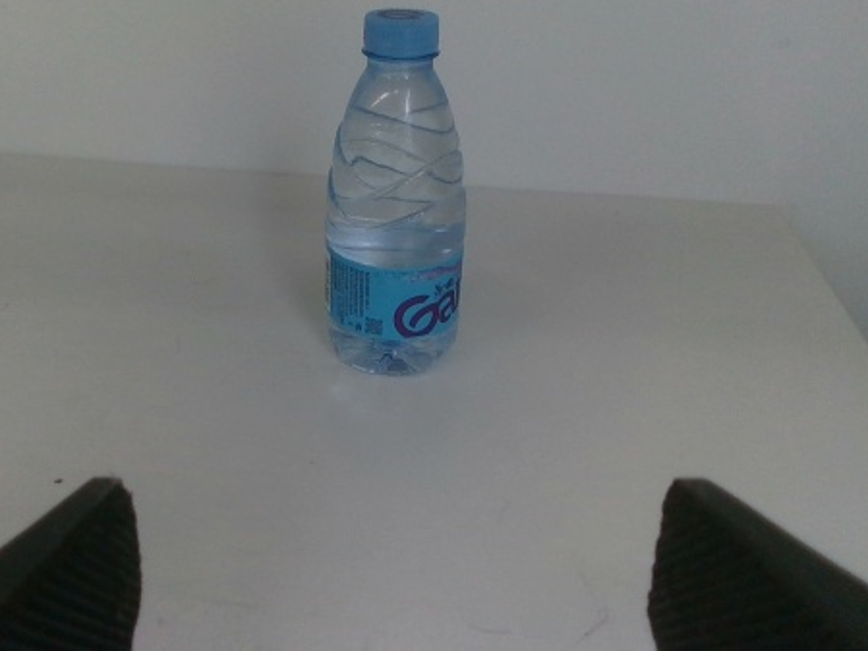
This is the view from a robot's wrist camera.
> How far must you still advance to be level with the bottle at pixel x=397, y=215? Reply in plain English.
Depth-wise, along the approach, the bottle at pixel x=397, y=215 lies in front of the fingers by 270 millimeters.
